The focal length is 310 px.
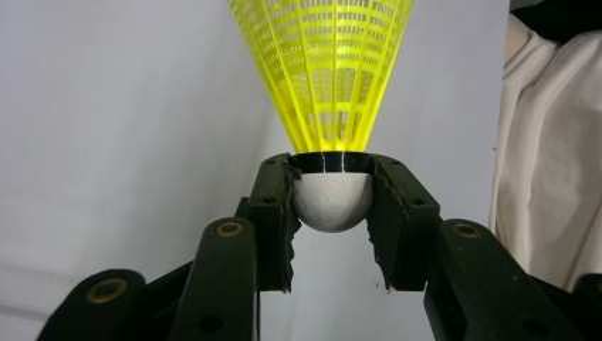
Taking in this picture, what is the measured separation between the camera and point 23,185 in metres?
0.215

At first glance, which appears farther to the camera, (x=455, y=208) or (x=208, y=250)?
(x=455, y=208)

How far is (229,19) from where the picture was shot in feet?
0.825

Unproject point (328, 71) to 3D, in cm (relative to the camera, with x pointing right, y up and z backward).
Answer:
(0.7, 2.7, -8.4)

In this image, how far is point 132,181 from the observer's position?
222mm

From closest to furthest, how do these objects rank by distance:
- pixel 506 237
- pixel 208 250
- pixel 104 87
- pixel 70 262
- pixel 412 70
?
pixel 208 250, pixel 70 262, pixel 104 87, pixel 412 70, pixel 506 237

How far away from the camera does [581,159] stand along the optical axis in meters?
0.259

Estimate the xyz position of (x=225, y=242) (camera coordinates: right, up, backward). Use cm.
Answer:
(-1.7, -1.5, -6.7)

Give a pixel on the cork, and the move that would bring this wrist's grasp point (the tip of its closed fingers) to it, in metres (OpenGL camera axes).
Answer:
(331, 203), offset (-0.001, -0.002, 0.024)

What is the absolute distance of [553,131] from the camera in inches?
10.97

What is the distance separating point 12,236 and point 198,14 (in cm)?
20.9

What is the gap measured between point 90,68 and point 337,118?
23.4 cm

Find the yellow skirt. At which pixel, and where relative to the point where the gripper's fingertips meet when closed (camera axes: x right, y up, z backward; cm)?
[323,78], offset (-0.4, 3.3, 2.9)

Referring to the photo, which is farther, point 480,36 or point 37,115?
point 480,36

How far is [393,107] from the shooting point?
0.821 feet

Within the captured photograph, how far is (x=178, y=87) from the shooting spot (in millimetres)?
237

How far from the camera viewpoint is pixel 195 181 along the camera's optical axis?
22.5 cm

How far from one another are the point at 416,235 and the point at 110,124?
9.23 inches

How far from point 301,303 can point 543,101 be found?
0.288 meters
